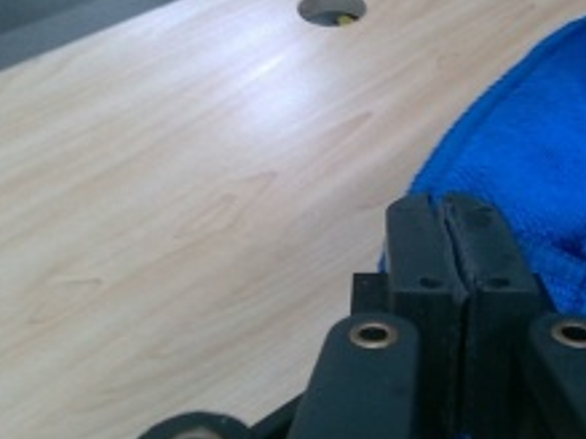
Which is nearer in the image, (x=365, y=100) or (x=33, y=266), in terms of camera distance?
(x=33, y=266)

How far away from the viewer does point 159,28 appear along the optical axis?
1.348ft

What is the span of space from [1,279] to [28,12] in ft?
4.85

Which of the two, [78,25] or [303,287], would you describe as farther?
[78,25]

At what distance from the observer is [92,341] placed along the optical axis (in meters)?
0.26

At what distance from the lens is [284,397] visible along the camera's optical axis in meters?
0.23

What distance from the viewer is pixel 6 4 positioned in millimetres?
1577

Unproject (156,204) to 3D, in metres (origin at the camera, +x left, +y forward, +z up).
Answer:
(0.067, 0.304, 0.008)

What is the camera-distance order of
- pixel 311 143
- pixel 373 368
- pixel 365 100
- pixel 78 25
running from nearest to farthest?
1. pixel 373 368
2. pixel 311 143
3. pixel 365 100
4. pixel 78 25

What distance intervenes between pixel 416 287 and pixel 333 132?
0.842ft

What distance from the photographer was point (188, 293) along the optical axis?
0.877 feet

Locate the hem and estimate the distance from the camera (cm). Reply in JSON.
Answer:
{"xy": [469, 169], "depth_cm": 14.2}

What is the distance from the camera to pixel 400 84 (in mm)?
354

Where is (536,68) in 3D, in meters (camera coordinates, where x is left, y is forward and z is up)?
(-0.074, 0.166, 0.046)

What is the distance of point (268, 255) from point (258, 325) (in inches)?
1.45

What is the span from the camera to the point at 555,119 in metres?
0.16

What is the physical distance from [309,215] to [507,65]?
0.580 feet

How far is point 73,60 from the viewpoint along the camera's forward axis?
1.283ft
